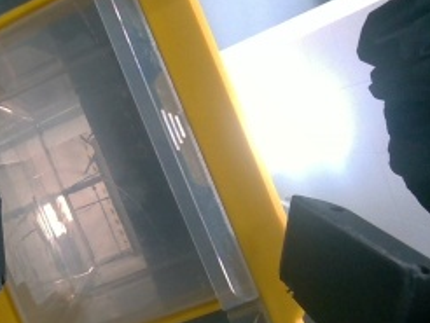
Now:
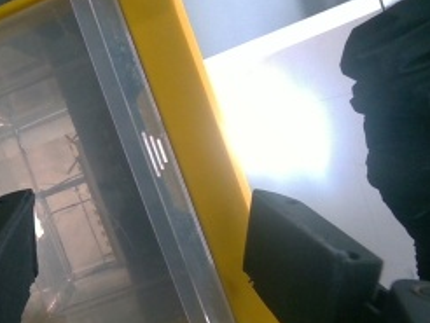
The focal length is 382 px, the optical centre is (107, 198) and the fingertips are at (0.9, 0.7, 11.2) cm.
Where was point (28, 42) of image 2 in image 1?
[42, 41]
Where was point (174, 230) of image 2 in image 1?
[194, 198]
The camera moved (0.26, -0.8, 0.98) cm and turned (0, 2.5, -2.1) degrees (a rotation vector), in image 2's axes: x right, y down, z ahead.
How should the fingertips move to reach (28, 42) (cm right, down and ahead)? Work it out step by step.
Match in image 1: (42, 41)
Lens distortion: small
Without the rotation = (42, 41) rotated by (0, -2.5, 2.1) degrees = (31, 37)
Shift in y = 37 − 42 = -5 px, too small to triangulate
Depth ≈ 12.6 cm
Right of the camera = (x − centre x) × depth ÷ focal length = (28 − 107) × 12.6 ÷ 382 = -2.6 cm
Down from the camera = (y − centre y) × depth ÷ focal length = (42 − 198) × 12.6 ÷ 382 = -5.1 cm
From the fingertips = (right, down, depth) − fingertips = (-2.6, -5.1, 12.6) − (0.9, 0.7, 11.2) = (-3.5, -5.8, 1.4) cm
Between the fingers? no
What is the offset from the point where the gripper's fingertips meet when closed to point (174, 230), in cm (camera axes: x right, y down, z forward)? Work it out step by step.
Match in image 1: (194, 198)
Lens distortion: small
Without the rotation = (194, 198) rotated by (0, -2.5, 2.1) degrees = (177, 201)
Shift in y = 201 − 230 = -29 px
Pixels from centre = 201 − 198 = 3 px
Depth = (focal length × move down − pixels from centre × move ahead) ÷ shift = (382 × (-0.8) − 3 × 0.98) ÷ (-29) = (-305.6 − 2.94) ÷ (-29) = -308.54 ÷ (-29) = 10.6 cm
Right of the camera = (x − centre x) × depth ÷ focal length = (174 − 107) × 10.6 ÷ 382 = 1.9 cm
Down from the camera = (y − centre y) × depth ÷ focal length = (230 − 198) × 10.6 ÷ 382 = 0.9 cm
From the fingertips = (right, down, depth) − fingertips = (1.9, 0.9, 10.6) − (0.9, 0.7, 11.2) = (1.0, 0.2, -0.6) cm
Between the fingers? yes
